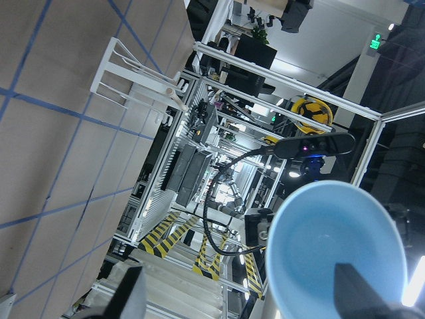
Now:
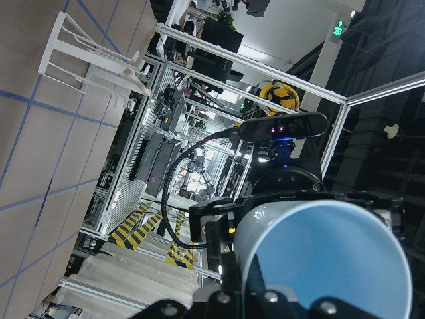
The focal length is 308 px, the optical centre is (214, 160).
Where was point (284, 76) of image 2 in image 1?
[317, 91]
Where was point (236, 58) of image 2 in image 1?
[269, 74]
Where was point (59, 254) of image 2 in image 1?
[94, 257]
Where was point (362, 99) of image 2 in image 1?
[398, 116]
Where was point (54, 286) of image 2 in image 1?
[87, 288]
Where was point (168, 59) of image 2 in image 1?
[203, 74]
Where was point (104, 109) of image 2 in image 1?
[143, 123]
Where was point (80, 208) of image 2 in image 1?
[115, 214]
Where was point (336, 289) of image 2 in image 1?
hidden
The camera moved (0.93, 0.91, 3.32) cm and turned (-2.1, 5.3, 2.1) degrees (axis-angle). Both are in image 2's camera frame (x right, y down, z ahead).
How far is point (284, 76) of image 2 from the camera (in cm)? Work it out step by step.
Same point in image 1: (317, 91)
Lens distortion: small
With the camera's turn undone = (317, 91) rotated by (2.1, -5.3, -2.1) degrees = (284, 78)
Parallax in y = 78 - 76 = 2 px, too small to triangulate
Depth ≈ 141.2 cm
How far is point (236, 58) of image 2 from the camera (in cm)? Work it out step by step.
Same point in image 1: (269, 74)
Lens distortion: small
With the camera's turn undone = (269, 74) rotated by (2.1, -5.3, -2.1) degrees = (237, 61)
Parallax in y = 61 - 58 = 3 px, too small to triangulate
Depth ≈ 137.8 cm
